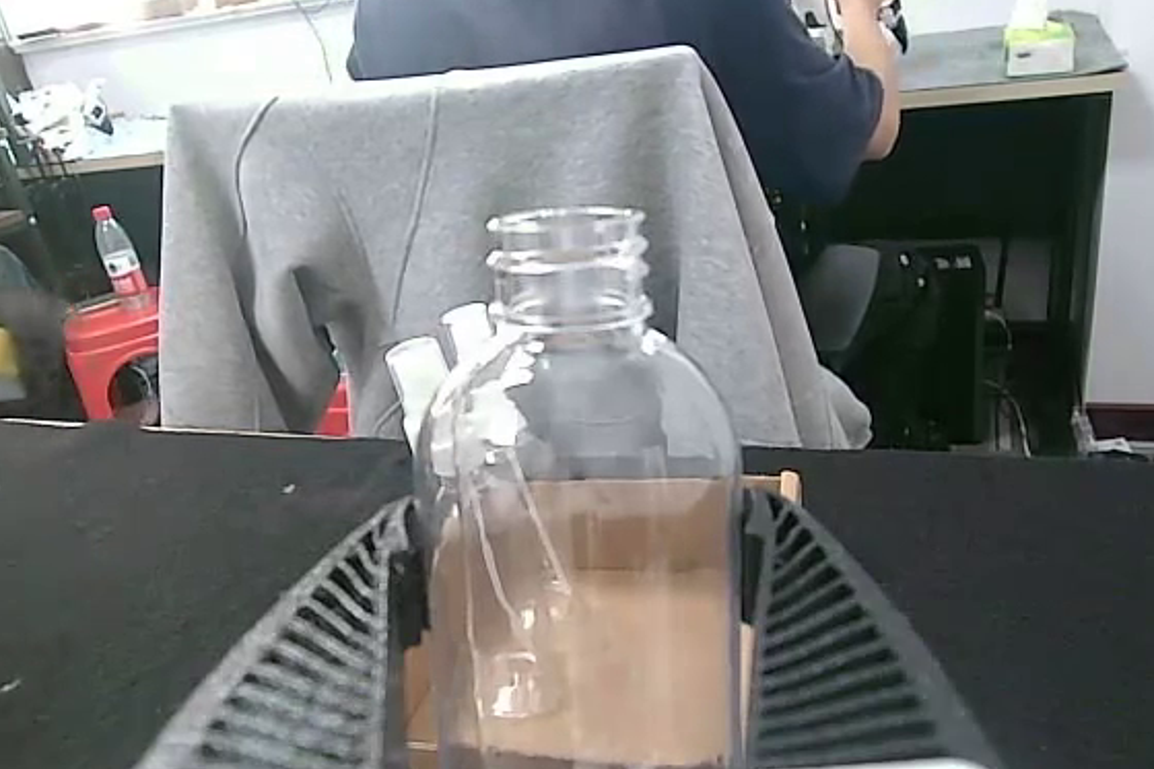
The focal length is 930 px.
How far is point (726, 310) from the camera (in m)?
0.601
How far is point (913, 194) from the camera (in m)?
1.336
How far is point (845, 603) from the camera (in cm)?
10.6
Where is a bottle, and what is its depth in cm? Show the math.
Location: (580, 460)
Endpoints: (423, 536), (734, 536)
Size in the image = 734 − 423 = 311 px
Physical size ≈ 4.2 cm
Distance = focal length × physical size / size in the image = 930 × 4.2 / 311 = 12.6 cm
